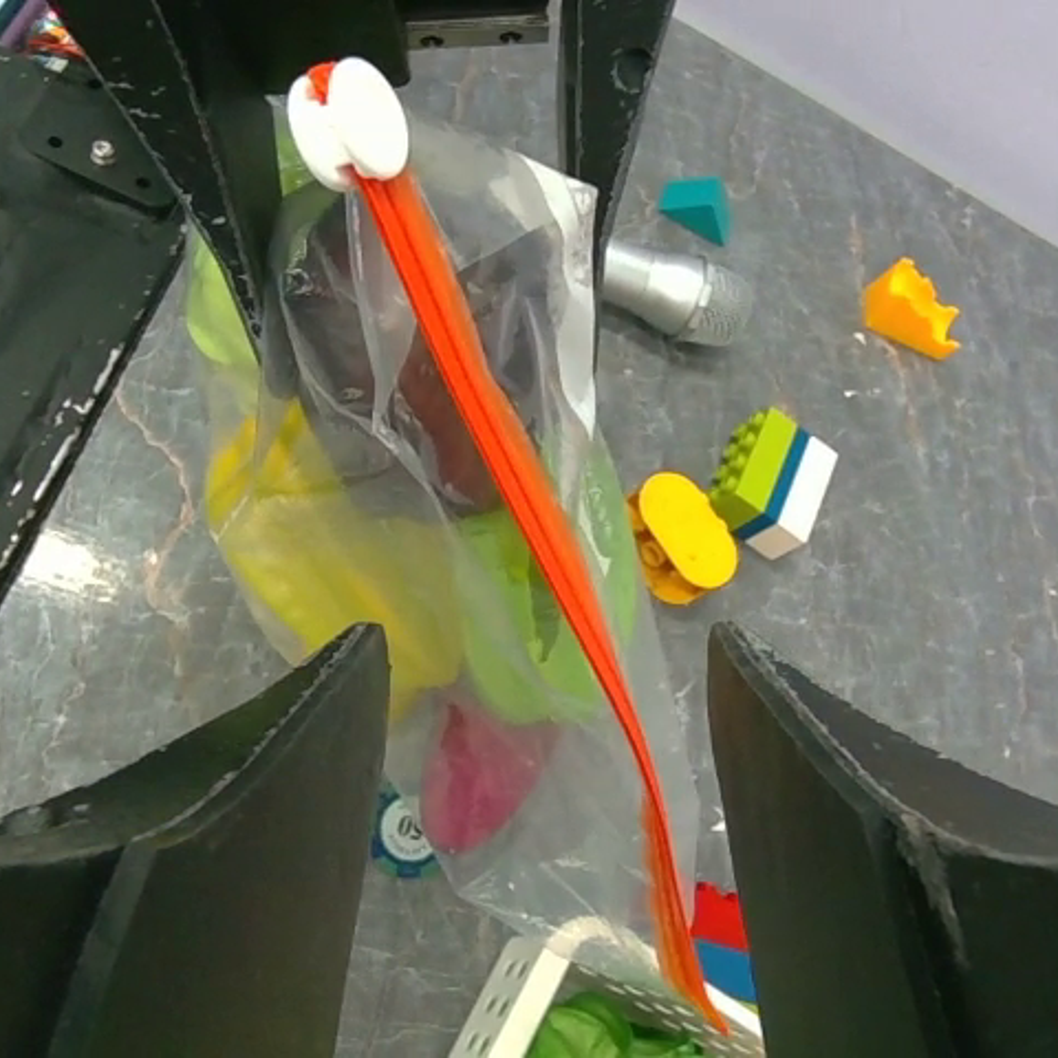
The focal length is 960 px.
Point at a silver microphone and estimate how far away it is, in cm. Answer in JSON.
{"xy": [688, 296], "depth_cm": 51.3}
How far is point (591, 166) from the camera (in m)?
0.205
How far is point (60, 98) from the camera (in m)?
0.439
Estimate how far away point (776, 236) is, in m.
0.619
